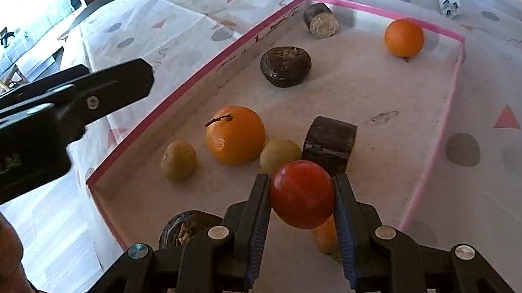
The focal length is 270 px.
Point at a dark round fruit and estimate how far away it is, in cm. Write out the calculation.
Location: (283, 66)
Opposite edges: (260, 67), (310, 67)
Apparent size = 310 - 260 = 50 px
True size ≈ 4.2 cm
Depth = focal length · true size / apparent size = 270 · 4.2 / 50 = 22.7 cm
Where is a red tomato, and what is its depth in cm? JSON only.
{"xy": [302, 200], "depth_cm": 10.5}
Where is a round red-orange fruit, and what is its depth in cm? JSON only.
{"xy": [405, 38], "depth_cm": 22.5}
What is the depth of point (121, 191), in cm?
17.3
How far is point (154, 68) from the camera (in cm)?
28.5
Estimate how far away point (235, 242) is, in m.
0.075
